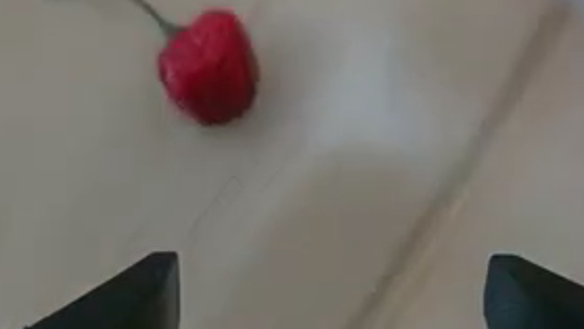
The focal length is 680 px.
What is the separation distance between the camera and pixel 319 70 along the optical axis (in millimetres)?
155

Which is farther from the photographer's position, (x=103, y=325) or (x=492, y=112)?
(x=492, y=112)

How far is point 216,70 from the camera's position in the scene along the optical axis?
0.136 m

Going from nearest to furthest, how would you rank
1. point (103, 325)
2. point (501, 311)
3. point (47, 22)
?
1. point (103, 325)
2. point (501, 311)
3. point (47, 22)

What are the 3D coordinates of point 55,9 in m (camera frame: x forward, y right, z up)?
(0.146, -0.052, 0.034)

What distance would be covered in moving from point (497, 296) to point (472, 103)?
66mm

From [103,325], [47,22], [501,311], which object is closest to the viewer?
[103,325]

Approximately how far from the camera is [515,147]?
16.2 cm

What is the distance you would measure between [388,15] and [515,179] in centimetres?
4.9

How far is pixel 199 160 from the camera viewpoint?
0.153 meters

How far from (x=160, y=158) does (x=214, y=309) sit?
37 millimetres

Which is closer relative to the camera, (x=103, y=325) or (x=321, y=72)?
(x=103, y=325)

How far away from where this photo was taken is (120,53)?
0.487 feet

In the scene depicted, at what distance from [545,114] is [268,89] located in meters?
0.066

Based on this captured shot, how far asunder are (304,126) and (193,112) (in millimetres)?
28

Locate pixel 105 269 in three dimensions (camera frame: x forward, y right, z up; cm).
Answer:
(15.2, -4.2, -2.4)

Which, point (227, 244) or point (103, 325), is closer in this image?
point (103, 325)

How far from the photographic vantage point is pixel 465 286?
0.163 m

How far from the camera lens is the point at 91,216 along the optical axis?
5.92 inches

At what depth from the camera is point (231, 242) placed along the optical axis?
0.155m

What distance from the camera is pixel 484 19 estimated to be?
0.159 m

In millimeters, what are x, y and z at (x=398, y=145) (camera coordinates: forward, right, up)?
(158, 25, 4)
